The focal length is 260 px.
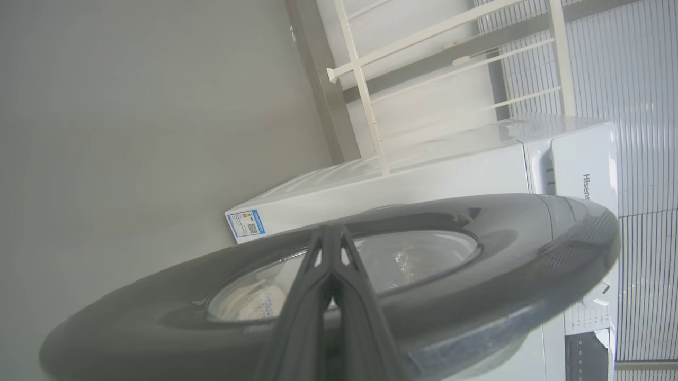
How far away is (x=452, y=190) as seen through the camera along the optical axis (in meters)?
0.442

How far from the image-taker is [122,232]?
0.497 meters

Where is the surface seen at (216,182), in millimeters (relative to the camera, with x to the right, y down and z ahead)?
(-351, -61, 721)

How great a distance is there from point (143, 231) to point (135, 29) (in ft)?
1.619

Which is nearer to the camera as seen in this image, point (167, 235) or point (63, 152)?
point (63, 152)

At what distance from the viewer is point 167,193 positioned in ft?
1.951

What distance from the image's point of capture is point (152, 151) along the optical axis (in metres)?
0.582

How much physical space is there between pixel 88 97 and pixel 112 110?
45mm

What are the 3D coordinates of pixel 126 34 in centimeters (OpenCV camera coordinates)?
(-50.6, -40.2, 57.2)

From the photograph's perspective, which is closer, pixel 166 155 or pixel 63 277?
pixel 63 277

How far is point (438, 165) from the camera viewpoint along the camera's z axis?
17.34 inches

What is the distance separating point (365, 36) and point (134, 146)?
99.5 centimetres

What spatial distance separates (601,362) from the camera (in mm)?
530

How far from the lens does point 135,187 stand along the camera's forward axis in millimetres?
534

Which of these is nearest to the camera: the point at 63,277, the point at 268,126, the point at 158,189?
the point at 63,277

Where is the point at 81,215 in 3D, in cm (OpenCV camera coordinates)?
(-47.0, 1.9, 44.3)

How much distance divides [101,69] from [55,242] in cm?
36.8

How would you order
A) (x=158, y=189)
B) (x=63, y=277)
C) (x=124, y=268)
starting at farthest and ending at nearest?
(x=158, y=189) > (x=124, y=268) > (x=63, y=277)

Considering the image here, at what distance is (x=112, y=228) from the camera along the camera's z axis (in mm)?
482

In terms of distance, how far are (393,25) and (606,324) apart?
118.9 cm

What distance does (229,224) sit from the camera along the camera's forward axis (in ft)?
2.168

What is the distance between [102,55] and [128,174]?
265 mm

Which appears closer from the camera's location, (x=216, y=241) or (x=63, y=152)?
(x=63, y=152)
